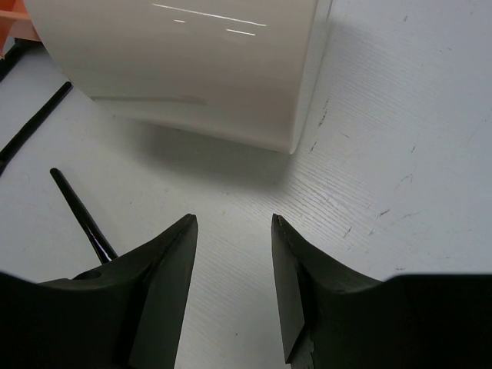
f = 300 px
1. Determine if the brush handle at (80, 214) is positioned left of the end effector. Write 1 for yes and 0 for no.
1
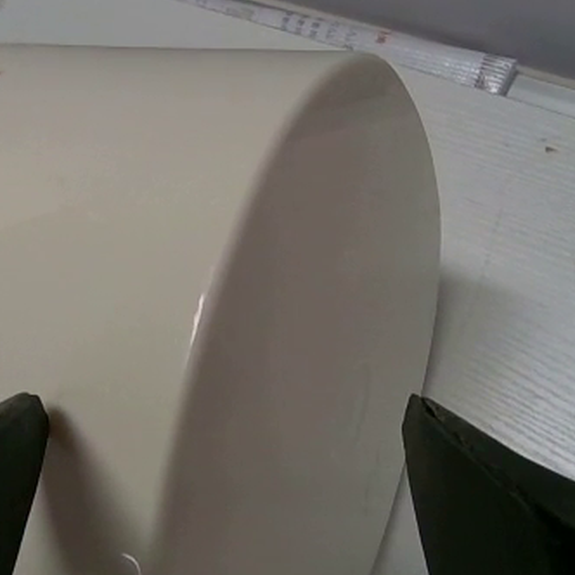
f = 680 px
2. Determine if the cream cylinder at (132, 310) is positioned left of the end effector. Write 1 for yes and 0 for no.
1
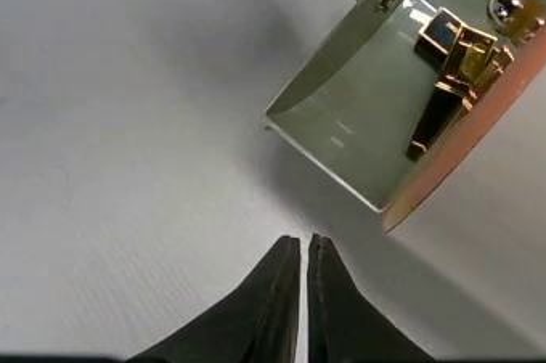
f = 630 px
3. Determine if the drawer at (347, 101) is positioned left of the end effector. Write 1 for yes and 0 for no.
0
